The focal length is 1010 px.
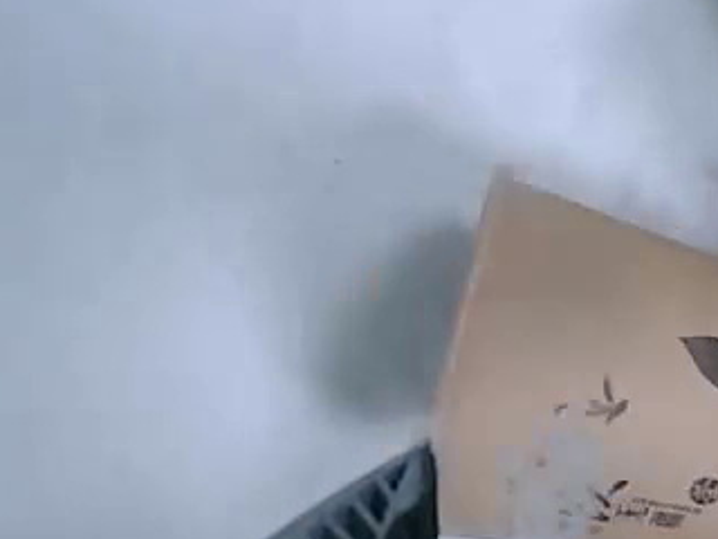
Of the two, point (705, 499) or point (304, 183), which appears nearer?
point (705, 499)

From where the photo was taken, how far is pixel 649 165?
0.21m

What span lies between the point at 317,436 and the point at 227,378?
0.03 metres

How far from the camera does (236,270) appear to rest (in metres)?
0.24

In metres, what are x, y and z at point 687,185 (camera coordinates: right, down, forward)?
(0.071, -0.018, 0.214)

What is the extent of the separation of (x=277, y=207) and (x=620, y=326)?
0.347 ft

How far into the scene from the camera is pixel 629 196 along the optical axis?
8.54 inches

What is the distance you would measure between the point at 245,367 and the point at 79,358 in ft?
0.14

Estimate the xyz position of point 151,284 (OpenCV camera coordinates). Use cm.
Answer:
(-4.9, 0.4, 25.0)

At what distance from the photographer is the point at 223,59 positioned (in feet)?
0.79

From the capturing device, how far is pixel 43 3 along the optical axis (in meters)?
0.25

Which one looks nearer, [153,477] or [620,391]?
[620,391]

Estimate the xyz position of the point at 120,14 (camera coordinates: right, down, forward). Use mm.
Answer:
(-54, -59, 247)

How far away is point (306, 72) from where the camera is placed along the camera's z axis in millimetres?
235

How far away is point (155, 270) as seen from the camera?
9.81 inches

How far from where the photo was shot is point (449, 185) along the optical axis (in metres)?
0.23

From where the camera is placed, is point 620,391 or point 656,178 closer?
point 620,391

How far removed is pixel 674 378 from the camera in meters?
0.15

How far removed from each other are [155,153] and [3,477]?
90 mm

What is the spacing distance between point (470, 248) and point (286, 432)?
0.06 meters

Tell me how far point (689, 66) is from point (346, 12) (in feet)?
0.25
